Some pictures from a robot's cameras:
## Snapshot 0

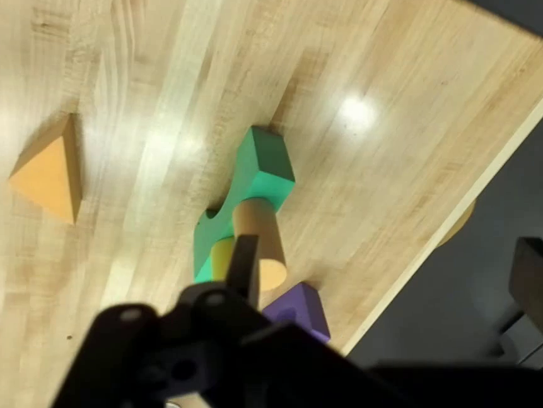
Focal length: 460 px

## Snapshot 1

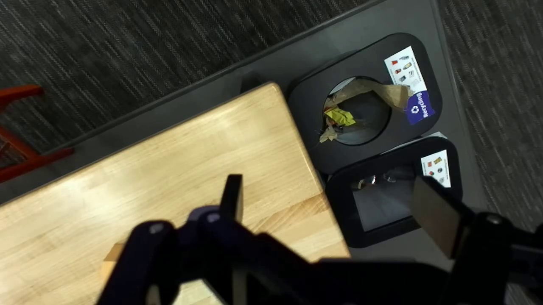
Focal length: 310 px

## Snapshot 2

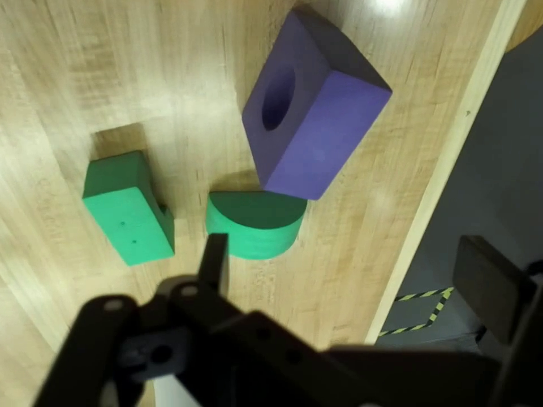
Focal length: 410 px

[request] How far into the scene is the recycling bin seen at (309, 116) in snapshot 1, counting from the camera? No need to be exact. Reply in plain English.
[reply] Seen from the camera, the recycling bin seen at (309, 116) in snapshot 1 lies at a depth of 917 millimetres.
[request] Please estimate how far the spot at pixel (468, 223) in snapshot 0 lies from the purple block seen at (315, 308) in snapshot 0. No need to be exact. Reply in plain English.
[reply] The distance separating the spot at pixel (468, 223) in snapshot 0 and the purple block seen at (315, 308) in snapshot 0 is roughly 1631 millimetres.
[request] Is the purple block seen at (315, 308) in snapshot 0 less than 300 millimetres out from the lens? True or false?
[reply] false
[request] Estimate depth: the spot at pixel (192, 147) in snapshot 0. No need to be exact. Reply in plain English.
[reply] Measured from the camera, the spot at pixel (192, 147) in snapshot 0 is 466 millimetres away.
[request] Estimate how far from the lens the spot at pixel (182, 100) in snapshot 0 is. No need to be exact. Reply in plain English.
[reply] The z-distance from the camera to the spot at pixel (182, 100) in snapshot 0 is 434 millimetres.
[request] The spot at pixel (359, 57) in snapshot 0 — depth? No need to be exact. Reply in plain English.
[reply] The camera's distance to the spot at pixel (359, 57) in snapshot 0 comes out to 427 millimetres.
